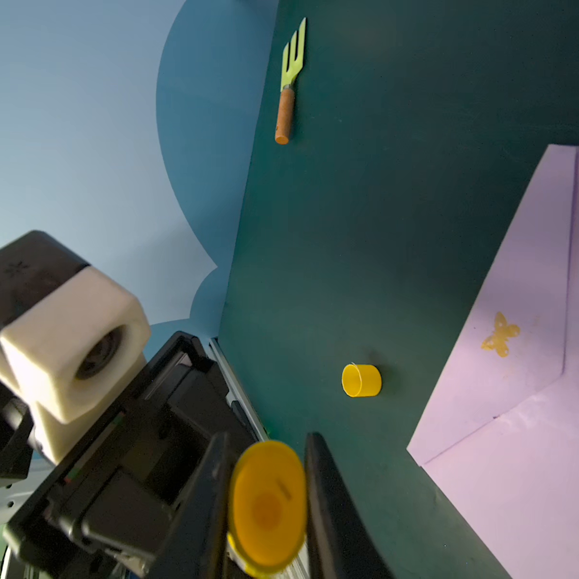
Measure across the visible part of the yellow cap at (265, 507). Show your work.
Real size ≈ 1.8 cm
Edge pixels: (228, 508), (306, 506)
Size in the image = sqrt((306 - 228)^2 + (508 - 506)^2) = 78 px
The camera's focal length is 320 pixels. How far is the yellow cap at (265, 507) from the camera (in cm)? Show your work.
Depth = focal length * real size / size in the image = 320 * 1.8 / 78 = 7.4 cm
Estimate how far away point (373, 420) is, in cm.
29.2
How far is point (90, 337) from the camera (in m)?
0.091
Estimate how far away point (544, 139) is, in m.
0.197
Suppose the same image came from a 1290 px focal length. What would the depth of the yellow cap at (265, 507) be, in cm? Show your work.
Depth = focal length * real size / size in the image = 1290 * 1.8 / 78 = 29.8 cm
